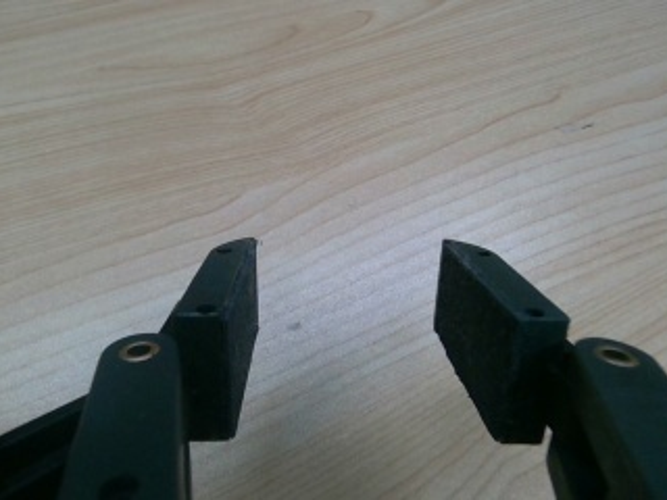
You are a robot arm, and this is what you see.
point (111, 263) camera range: 5.8 in
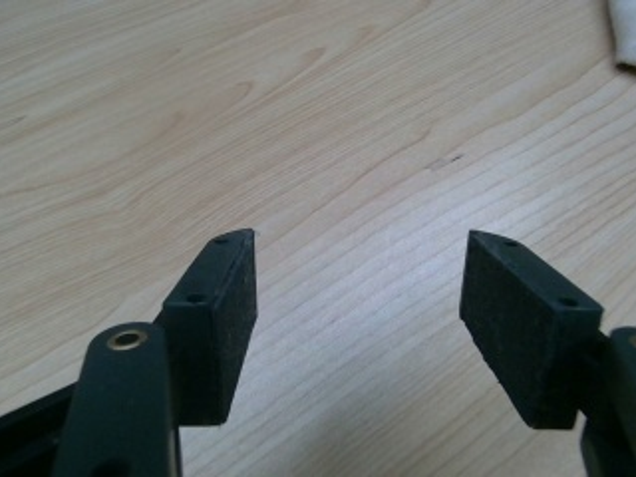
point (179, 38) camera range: 11.0 in
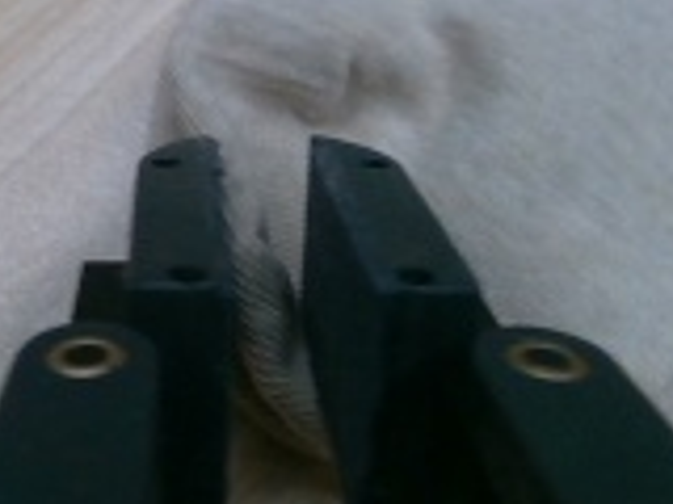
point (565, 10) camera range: 4.9 in
